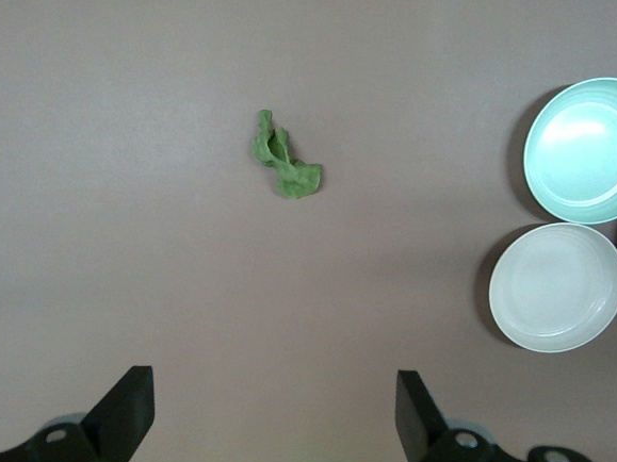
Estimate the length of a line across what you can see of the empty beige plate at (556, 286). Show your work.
True size ≈ 19.7 cm
Edges: (557, 224), (557, 352)
Size in pixels = 352 − 224 = 128 px
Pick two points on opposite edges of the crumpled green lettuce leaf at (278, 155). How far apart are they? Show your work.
True size ≈ 11.3 cm
Edges: (256, 132), (313, 193)
Size in pixels = √((313 − 256)² + (193 − 132)²) = 83 px
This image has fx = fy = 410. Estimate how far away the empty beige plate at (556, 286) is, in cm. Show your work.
Distance = focal length × true size ÷ size in pixels = 410 × 19.7 ÷ 128 = 63.1 cm
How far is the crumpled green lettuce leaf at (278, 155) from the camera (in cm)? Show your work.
Distance = focal length × true size ÷ size in pixels = 410 × 11.3 ÷ 83 = 55.8 cm
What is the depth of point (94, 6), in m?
0.556
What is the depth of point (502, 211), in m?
0.603
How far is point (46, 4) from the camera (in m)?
0.555
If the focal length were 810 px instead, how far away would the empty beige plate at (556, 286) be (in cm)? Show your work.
Distance = focal length × true size ÷ size in pixels = 810 × 19.7 ÷ 128 = 124.7 cm
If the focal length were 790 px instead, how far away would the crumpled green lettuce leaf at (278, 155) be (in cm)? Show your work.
Distance = focal length × true size ÷ size in pixels = 790 × 11.3 ÷ 83 = 107.6 cm
